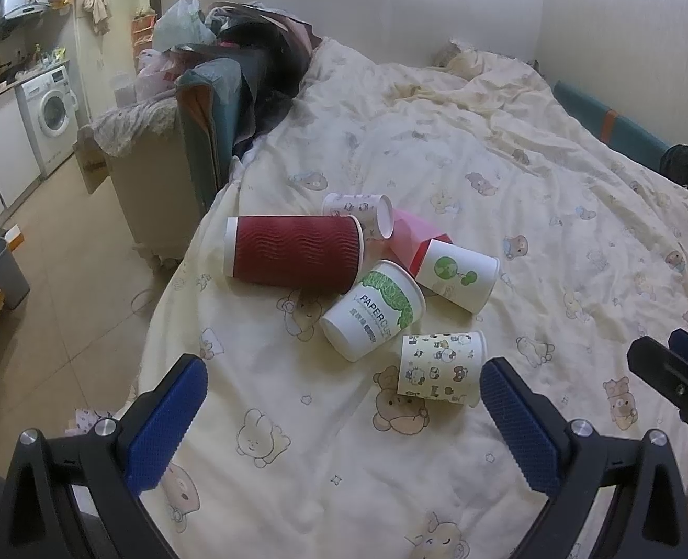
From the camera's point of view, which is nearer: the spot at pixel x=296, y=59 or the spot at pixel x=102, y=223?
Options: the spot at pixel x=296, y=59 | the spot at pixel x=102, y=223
the spot at pixel x=296, y=59
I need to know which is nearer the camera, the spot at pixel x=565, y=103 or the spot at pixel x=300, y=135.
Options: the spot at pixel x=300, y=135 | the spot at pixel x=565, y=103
the spot at pixel x=300, y=135
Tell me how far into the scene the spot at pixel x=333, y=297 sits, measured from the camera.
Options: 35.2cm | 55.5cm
35.2cm
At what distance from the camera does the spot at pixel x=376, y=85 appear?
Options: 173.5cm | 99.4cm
99.4cm
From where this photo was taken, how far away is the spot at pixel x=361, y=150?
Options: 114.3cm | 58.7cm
58.7cm
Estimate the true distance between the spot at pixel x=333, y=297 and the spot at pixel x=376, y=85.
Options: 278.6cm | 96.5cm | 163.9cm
96.5cm
